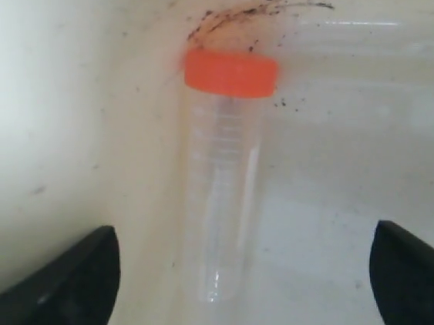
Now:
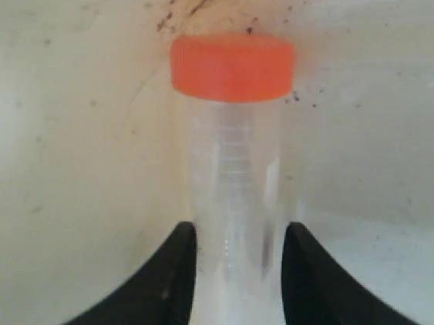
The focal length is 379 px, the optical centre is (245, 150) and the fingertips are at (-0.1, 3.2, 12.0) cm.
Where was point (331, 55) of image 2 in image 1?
[311, 74]
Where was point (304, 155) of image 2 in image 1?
[286, 148]
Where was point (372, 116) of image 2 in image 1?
[337, 122]
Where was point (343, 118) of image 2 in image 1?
[316, 122]
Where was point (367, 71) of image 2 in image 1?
[336, 88]
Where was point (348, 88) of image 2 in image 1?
[321, 100]
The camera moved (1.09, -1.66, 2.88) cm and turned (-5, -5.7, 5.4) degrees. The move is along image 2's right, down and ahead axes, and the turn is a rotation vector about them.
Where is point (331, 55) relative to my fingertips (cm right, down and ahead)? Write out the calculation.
Match in image 1: (311, 74)
Lens distortion: small
Corrected for the turn = (311, 74) rotated by (5, 5.7, -5.4) degrees = (343, 29)
Parallax in y = 29 - 55 = -26 px
Pixels from centre = 29 - 150 = -121 px
Depth = (focal length * move down - pixels from centre * move ahead) / parallax = (379 * (-1.66) - (-121) * 2.88) / (-26) = (-629.14 - (-348.48)) / (-26) = -280.66 / (-26) = 10.8 cm
Right of the camera = (x - centre x) * depth / focal length = (331 - 245) * 10.8 / 379 = 2.5 cm
Down from the camera = (y - centre y) * depth / focal length = (55 - 150) * 10.8 / 379 = -2.7 cm
Offset = (right, down, depth) - fingertips = (2.5, -2.7, 10.8) - (-0.1, 3.2, 12.0) = (2.6, -5.9, -1.2) cm
Between the fingers? no
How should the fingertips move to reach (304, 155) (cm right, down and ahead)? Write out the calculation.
Match in image 1: (286, 148)
Lens distortion: small
Corrected for the turn = (286, 148) rotated by (5, 5.7, -5.4) degrees = (323, 109)
Parallax in y = 109 - 155 = -46 px
Pixels from centre = 109 - 150 = -41 px
Depth = (focal length * move down - pixels from centre * move ahead) / parallax = (379 * (-1.66) - (-41) * 2.88) / (-46) = (-629.14 - (-118.08)) / (-46) = -511.06 / (-46) = 11.1 cm
Right of the camera = (x - centre x) * depth / focal length = (304 - 245) * 11.1 / 379 = 1.7 cm
Down from the camera = (y - centre y) * depth / focal length = (155 - 150) * 11.1 / 379 = 0.1 cm
Offset = (right, down, depth) - fingertips = (1.7, 0.1, 11.1) - (-0.1, 3.2, 12.0) = (1.8, -3.1, -0.9) cm
Between the fingers? no
